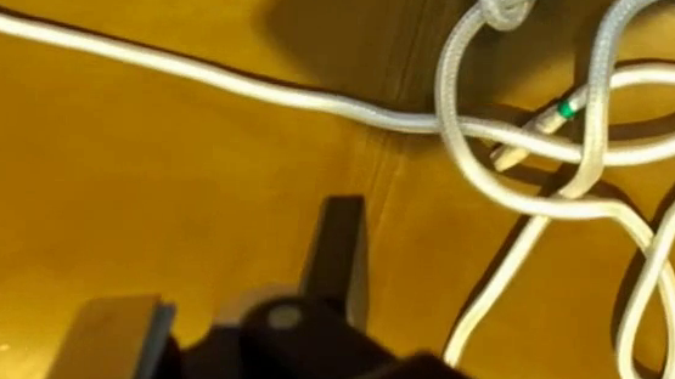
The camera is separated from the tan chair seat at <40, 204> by 31.5 centimeters.
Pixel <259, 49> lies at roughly 27.9 centimeters from the camera.
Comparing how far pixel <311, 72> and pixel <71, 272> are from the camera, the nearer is pixel <311, 72>.
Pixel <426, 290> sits 31.4 centimeters from the camera.
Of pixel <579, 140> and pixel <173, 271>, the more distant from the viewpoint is pixel <173, 271>.
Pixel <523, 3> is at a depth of 25.7 centimeters.
